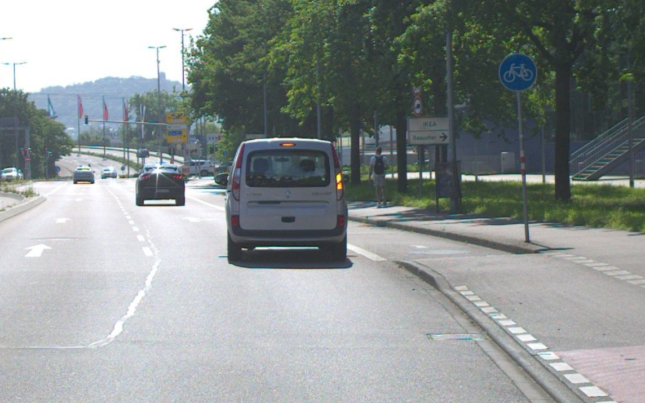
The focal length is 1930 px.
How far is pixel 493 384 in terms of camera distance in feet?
42.8

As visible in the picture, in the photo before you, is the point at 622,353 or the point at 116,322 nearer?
the point at 622,353

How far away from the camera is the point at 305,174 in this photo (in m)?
27.4

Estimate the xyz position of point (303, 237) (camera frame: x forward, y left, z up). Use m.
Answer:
(27.34, 0.27, -0.50)

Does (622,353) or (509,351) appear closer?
(622,353)

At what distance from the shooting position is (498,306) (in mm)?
19151

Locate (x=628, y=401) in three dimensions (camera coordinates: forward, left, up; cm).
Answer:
(1172, -184, -120)

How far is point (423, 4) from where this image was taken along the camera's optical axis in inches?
2107

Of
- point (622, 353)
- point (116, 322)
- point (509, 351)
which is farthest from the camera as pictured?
point (116, 322)

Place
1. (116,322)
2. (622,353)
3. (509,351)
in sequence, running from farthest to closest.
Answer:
(116,322) → (509,351) → (622,353)

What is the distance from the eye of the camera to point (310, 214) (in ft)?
89.5

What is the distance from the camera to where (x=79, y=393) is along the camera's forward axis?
12.3 meters

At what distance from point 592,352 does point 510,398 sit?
247cm

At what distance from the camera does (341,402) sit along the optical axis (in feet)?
38.7

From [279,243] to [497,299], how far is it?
27.7 feet

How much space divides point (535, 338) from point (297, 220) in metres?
11.6

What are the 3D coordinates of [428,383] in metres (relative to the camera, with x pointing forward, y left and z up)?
(12.98, -0.71, -1.21)

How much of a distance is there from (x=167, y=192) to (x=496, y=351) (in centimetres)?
5975

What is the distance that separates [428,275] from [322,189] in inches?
125

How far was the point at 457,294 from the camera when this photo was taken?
21.3 meters

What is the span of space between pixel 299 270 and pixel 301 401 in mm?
13739

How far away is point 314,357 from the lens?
14670 millimetres
